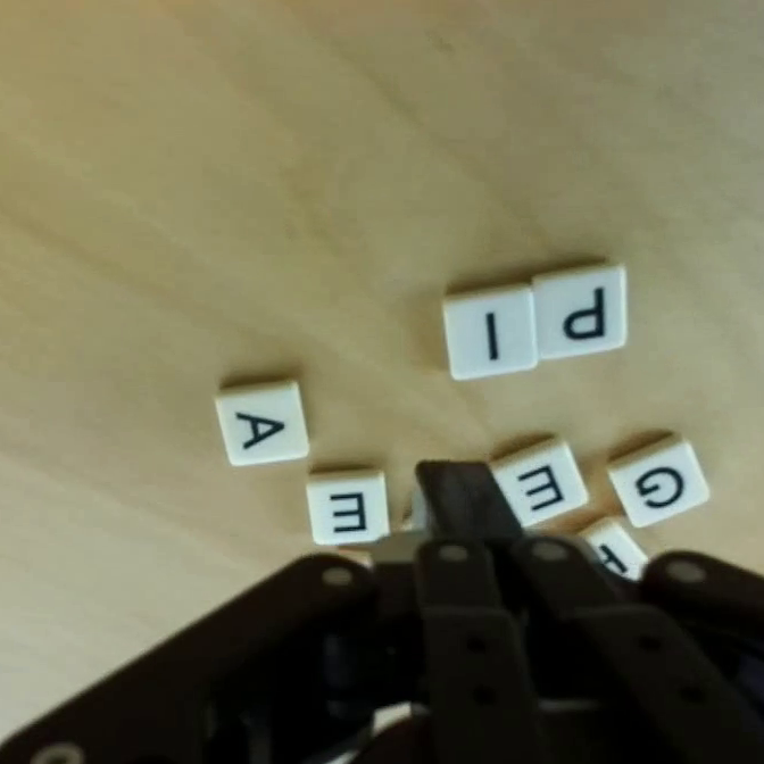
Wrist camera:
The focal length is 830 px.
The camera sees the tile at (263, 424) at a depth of 0.189 meters.
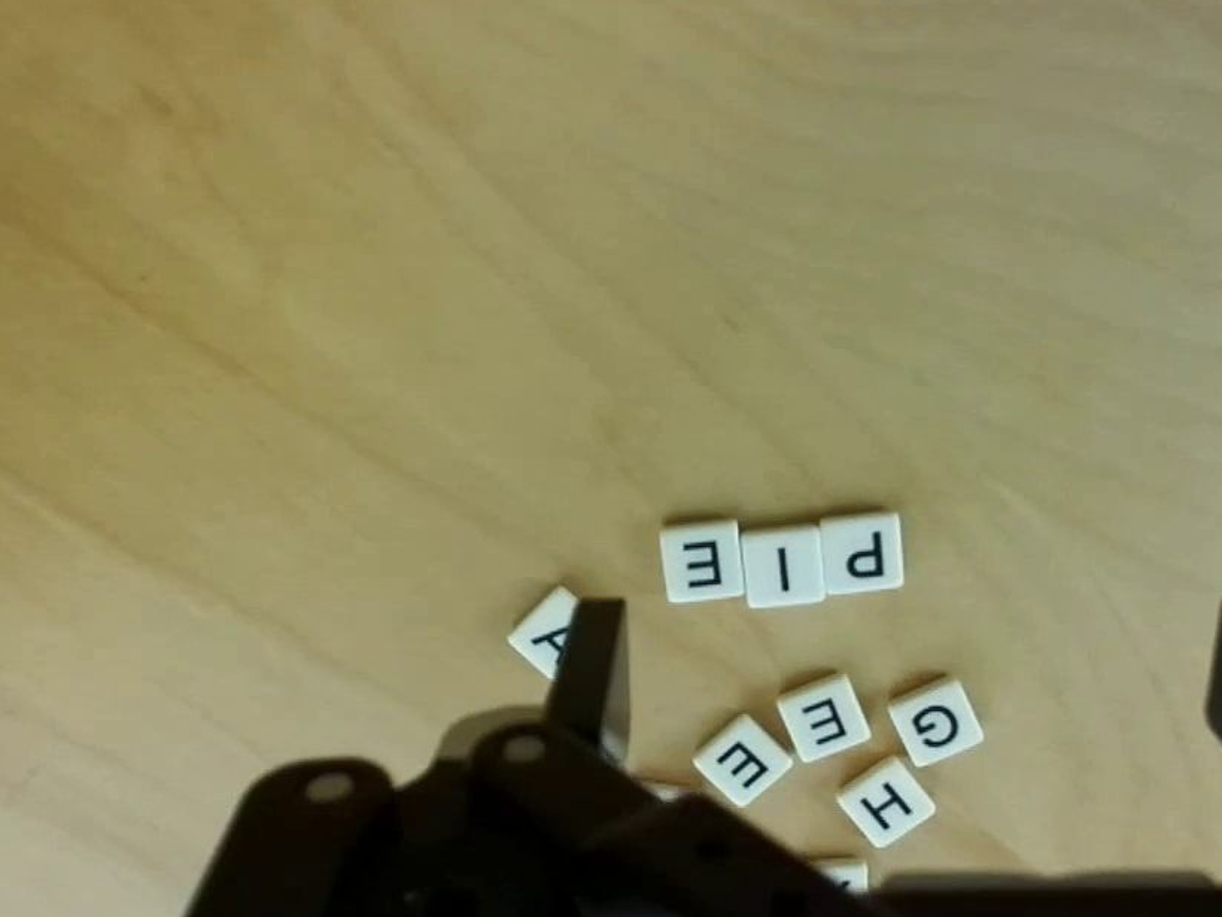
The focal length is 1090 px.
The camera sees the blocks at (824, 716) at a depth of 0.269 meters.
